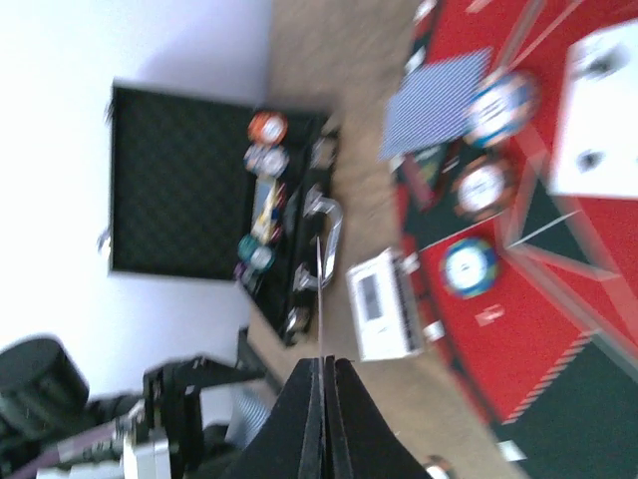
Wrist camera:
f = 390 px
Find the distance between the spot at (106, 257) and the spot at (47, 90). Answer in cm.
26.3 centimeters.
The spot at (491, 332) or the spot at (53, 298): which one is farther away from the camera?
The spot at (53, 298).
Which is nearer to us in this shot, the spot at (47, 90) or the spot at (195, 459)?
The spot at (195, 459).
Depth to the spot at (571, 302), please. Answer in cm.
21.9 centimeters.
Estimate how far from the lens the spot at (106, 257) is. Answer in cm.
64.0 centimeters.
Is the gap between the camera and the spot at (479, 52) smaller than 50 centimeters? Write 1 for yes and 0 for no.
1
what is distance between the spot at (195, 459) and the spot at (491, 332)
Answer in cm.
26.6 centimeters.
